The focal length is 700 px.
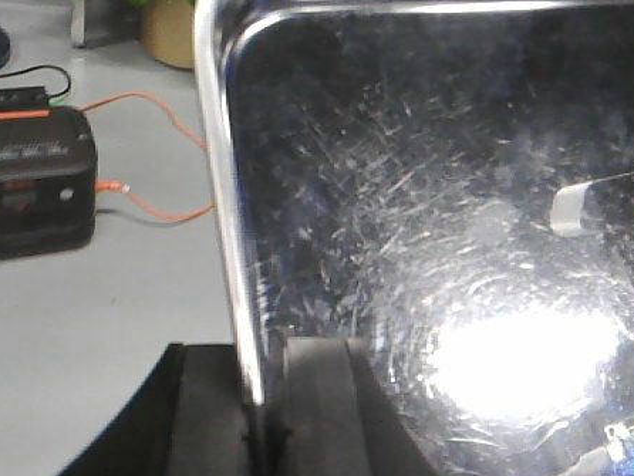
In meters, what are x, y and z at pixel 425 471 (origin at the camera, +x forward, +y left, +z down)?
(0.086, -0.012, 0.027)

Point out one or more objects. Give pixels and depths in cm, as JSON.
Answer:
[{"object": "silver tray", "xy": [482, 159], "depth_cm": 17.2}]

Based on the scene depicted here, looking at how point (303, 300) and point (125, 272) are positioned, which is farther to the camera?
point (125, 272)

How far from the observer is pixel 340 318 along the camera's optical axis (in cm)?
15.5

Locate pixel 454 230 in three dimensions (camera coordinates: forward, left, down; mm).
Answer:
(166, -31, -2)

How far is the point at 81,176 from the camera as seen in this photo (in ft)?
4.335

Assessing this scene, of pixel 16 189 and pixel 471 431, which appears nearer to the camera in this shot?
pixel 471 431

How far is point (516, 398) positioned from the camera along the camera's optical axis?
169 mm

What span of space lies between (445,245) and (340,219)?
0.026 meters

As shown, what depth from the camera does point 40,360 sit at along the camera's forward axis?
129.1 centimetres

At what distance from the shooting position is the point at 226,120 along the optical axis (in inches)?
5.94

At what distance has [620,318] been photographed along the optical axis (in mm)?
191

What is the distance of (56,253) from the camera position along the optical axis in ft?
4.694

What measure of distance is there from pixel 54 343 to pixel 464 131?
1.285 metres

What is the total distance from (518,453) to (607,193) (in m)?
0.074

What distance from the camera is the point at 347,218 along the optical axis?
0.157 metres

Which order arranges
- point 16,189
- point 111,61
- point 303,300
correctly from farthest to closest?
1. point 111,61
2. point 16,189
3. point 303,300

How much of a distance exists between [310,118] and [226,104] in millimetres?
19
